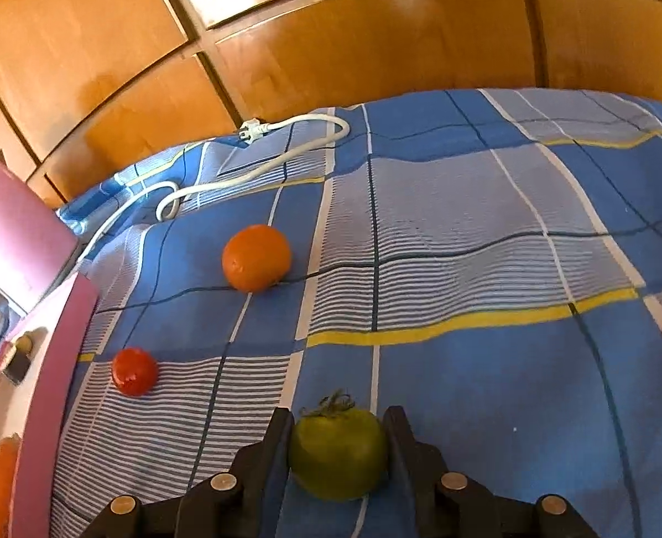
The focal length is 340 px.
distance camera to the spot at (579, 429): 8.5 centimeters
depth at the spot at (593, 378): 9.7 centimeters
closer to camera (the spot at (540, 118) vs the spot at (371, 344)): the spot at (371, 344)
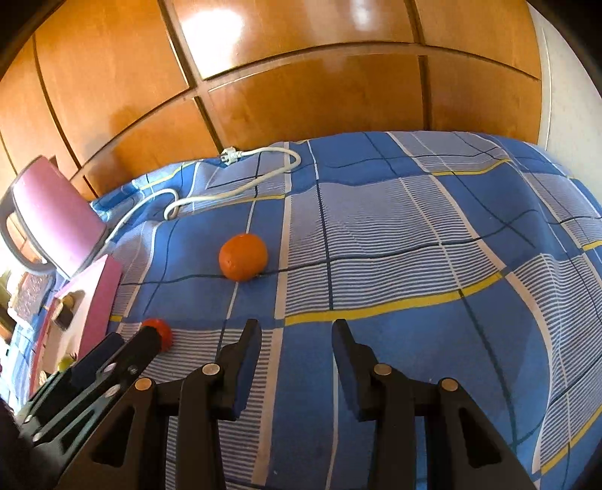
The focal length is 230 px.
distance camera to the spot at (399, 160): 25.3 centimeters
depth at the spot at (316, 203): 23.0 centimeters
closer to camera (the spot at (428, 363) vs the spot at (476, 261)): the spot at (428, 363)
